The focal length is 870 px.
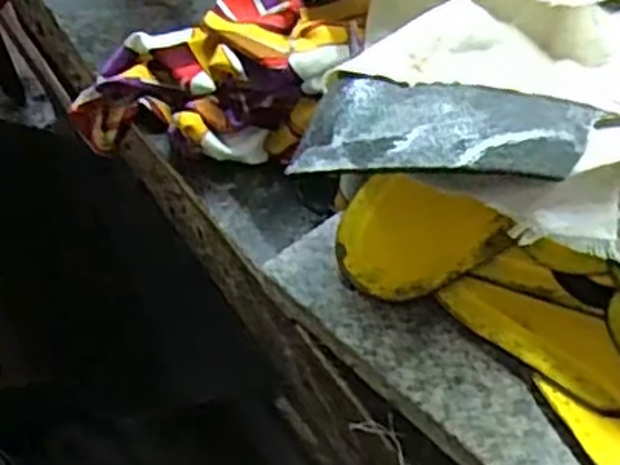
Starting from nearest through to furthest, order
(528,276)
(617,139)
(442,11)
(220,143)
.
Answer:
1. (617,139)
2. (528,276)
3. (442,11)
4. (220,143)

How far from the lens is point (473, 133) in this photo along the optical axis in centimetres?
34.0

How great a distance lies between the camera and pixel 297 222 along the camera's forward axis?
0.443 meters

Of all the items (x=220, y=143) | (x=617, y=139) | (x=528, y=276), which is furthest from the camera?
(x=220, y=143)

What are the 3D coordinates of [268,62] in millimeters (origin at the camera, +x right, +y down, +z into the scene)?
(-21, -86, 442)

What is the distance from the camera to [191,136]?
46.3cm

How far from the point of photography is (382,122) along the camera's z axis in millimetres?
362

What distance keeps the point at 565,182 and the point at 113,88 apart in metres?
0.287

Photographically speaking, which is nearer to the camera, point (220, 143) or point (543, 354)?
point (543, 354)

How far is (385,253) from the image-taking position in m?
0.387

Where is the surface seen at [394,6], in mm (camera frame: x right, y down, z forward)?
(43, -114, 444)

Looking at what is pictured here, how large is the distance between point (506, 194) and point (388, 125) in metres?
0.059

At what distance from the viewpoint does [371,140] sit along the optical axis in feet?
1.167

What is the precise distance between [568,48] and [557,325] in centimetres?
13.5

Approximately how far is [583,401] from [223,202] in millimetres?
213

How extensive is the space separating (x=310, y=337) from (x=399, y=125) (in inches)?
4.08

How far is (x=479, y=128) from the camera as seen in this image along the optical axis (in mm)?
342

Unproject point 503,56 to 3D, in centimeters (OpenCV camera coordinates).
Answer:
(8.7, -7.9, 39.6)

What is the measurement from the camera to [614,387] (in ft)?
1.080

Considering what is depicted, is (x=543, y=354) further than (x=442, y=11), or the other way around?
(x=442, y=11)

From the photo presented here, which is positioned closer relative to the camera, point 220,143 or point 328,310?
point 328,310

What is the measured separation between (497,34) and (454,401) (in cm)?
16.9

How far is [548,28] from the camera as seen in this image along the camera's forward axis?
409 millimetres
